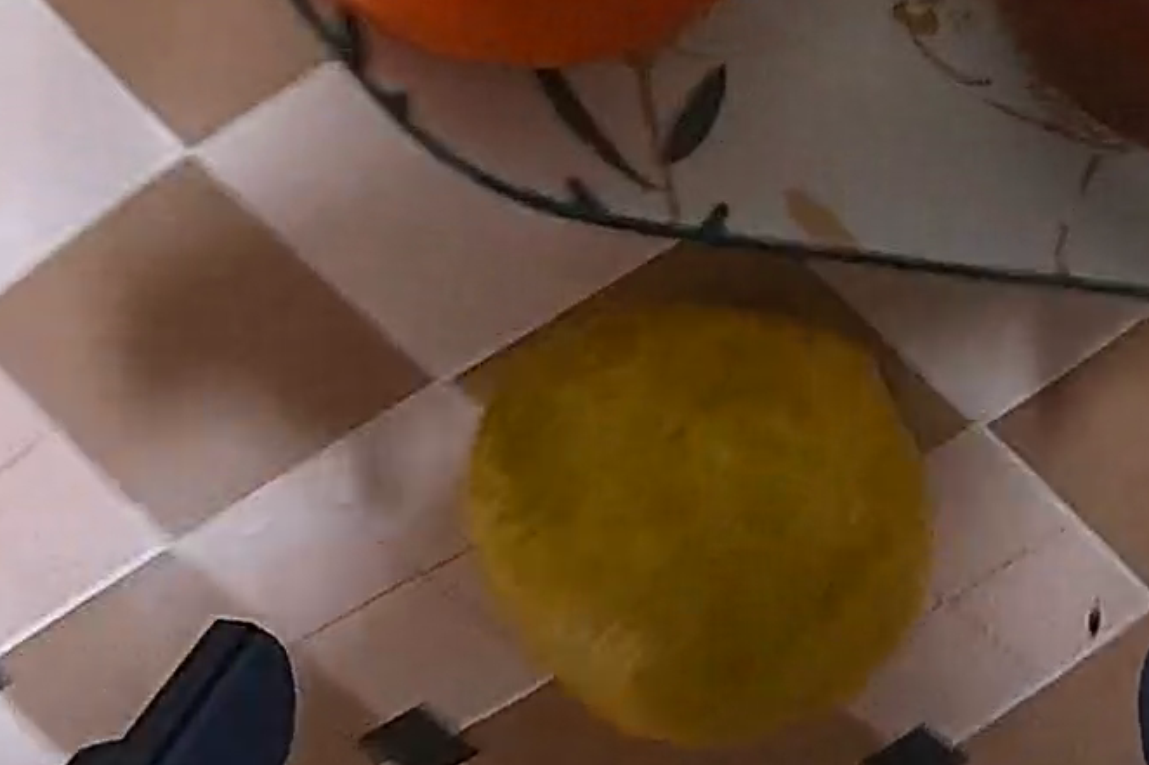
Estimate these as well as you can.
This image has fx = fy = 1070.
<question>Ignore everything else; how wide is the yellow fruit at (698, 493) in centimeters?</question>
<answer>The yellow fruit at (698, 493) is roughly 4.9 cm across.</answer>
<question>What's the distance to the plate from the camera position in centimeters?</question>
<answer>The z-distance from the camera to the plate is 14.4 cm.</answer>
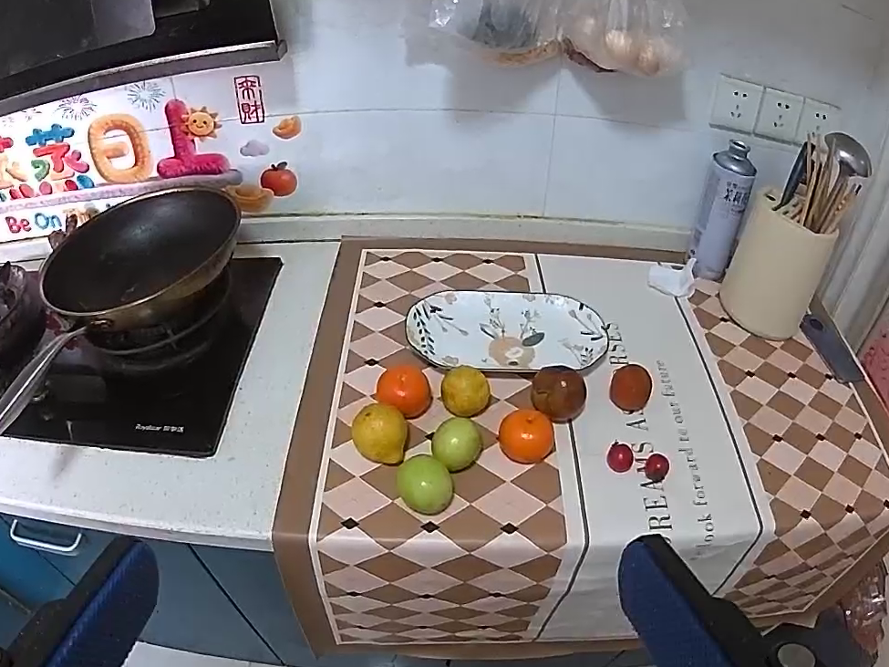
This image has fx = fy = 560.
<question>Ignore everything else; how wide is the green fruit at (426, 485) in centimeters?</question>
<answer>The green fruit at (426, 485) is roughly 5.7 cm across.</answer>
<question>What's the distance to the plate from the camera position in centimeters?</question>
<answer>The z-distance from the camera to the plate is 75.6 cm.</answer>
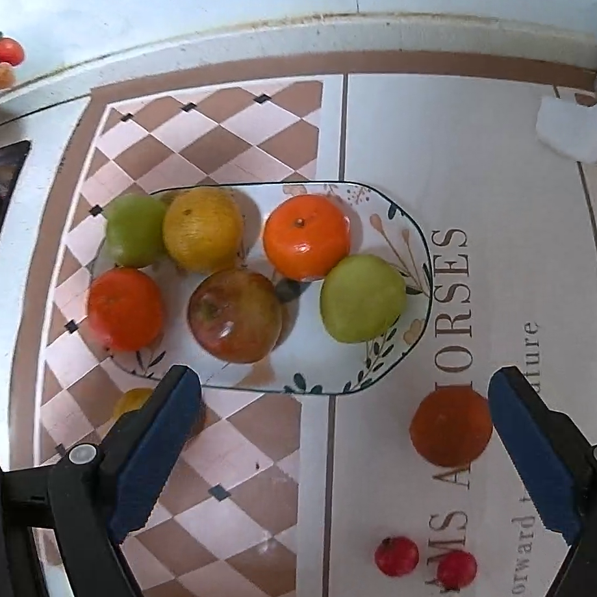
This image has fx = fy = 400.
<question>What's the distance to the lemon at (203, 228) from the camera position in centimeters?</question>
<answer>The z-distance from the camera to the lemon at (203, 228) is 26.1 cm.</answer>
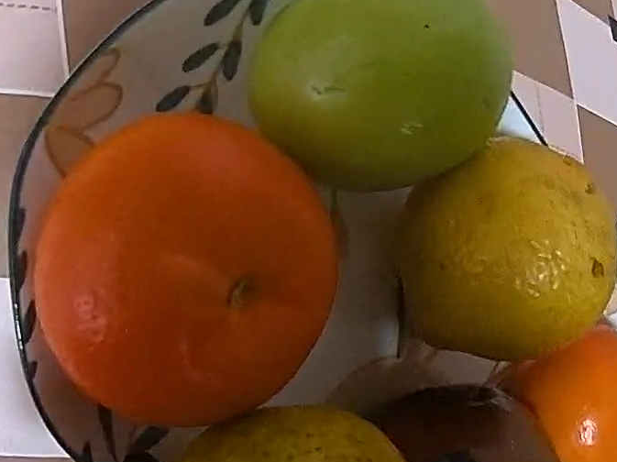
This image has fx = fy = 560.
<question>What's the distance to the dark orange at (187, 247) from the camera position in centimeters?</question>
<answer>The z-distance from the camera to the dark orange at (187, 247) is 9.0 cm.</answer>
